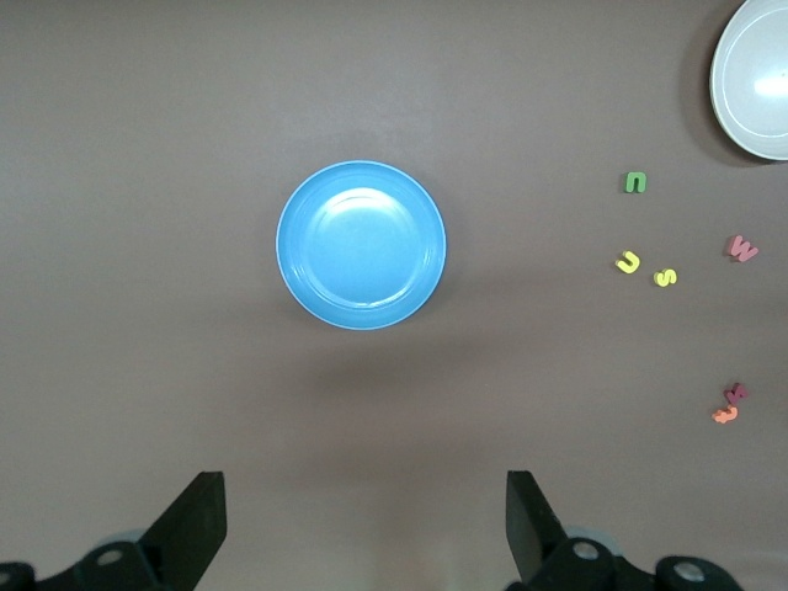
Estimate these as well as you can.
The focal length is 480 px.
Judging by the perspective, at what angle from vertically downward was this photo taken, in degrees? 12
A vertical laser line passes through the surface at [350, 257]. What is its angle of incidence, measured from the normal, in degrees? 1
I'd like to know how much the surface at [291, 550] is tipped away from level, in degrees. 0
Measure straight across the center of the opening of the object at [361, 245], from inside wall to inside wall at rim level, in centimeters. 18.5
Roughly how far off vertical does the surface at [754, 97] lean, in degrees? 89
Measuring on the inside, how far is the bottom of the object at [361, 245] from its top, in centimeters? 1.6
